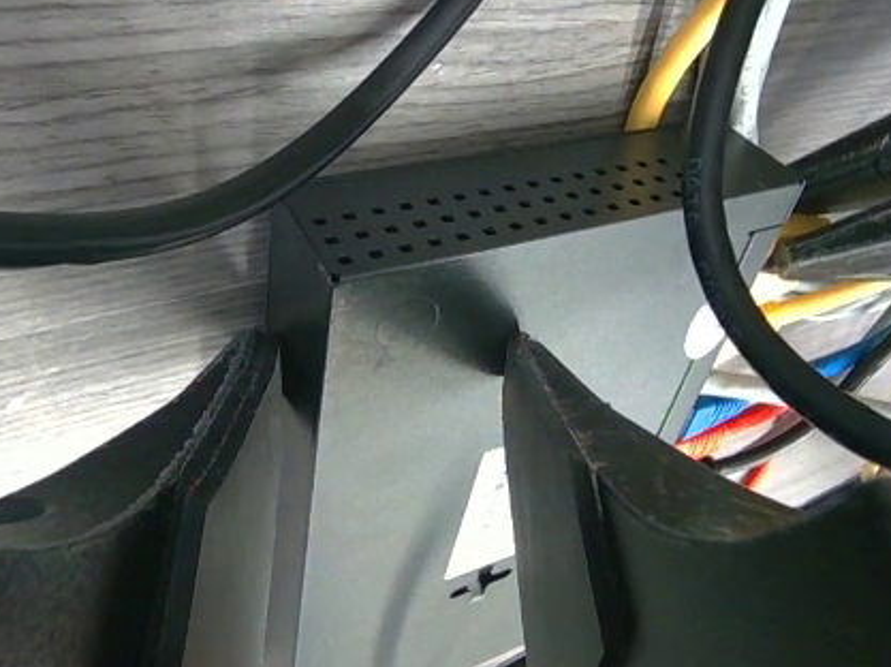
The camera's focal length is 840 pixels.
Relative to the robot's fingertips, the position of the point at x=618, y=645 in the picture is lower.
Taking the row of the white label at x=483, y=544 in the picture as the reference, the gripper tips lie above it.
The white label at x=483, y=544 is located 6cm from the end effector's fingertips.
